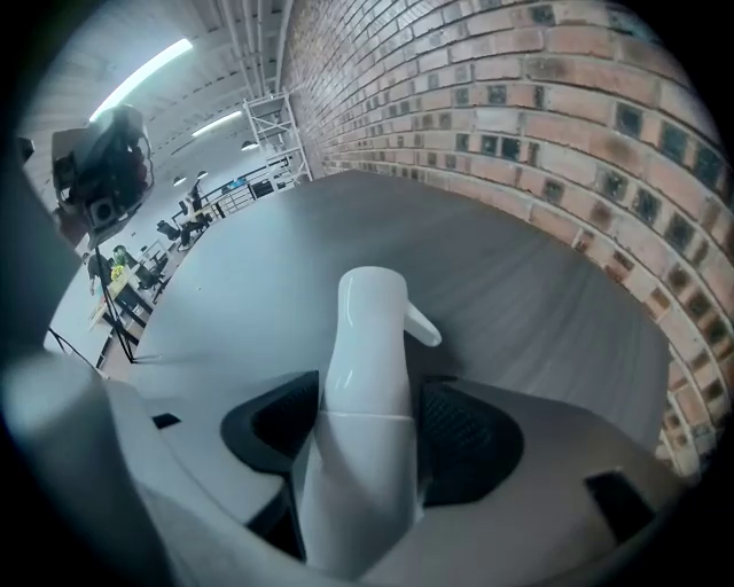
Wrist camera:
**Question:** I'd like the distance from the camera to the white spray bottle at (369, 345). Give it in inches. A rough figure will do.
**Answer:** Roughly 3 inches.

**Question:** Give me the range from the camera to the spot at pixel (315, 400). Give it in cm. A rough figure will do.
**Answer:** Estimated at 8 centimetres.

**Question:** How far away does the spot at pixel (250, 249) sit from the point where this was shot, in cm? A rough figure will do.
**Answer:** Close to 33 centimetres.

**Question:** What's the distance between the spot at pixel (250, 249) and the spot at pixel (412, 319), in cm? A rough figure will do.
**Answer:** Best guess: 38 centimetres.

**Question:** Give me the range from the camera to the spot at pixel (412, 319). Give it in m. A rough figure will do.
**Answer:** That's 0.10 metres.

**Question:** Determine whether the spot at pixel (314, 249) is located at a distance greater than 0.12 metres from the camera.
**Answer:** yes

